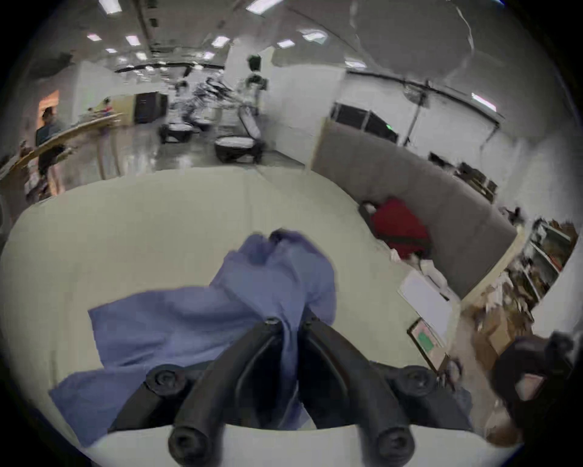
Compute the depth of point (285, 171) in camera coordinates. (in mm) No need to be exact. Write numbers in words.
Answer: Nine hundred twenty millimetres
Check the photo: how much farther is point (267, 108) than point (359, 152)? (in mm) No need to be exact. Write numbers in words.
Answer: Two thousand twenty millimetres
How much more distant from the viewpoint is point (308, 122) than point (434, 250)? (in mm) No need to be exact. Write numbers in words.
Answer: One thousand eight hundred eight millimetres
please estimate depth for point (299, 125)
(in mm) No need to be exact. Write numbers in words.
Answer: Two thousand four hundred thirty-eight millimetres
does point (386, 213) sit further than 500 millimetres away from the lens
Answer yes or no.
Answer: Yes
How far does point (386, 213) sit from point (308, 122)? (in mm) No need to be exact. Write numbers in words.
Answer: Two thousand three hundred eighty-eight millimetres
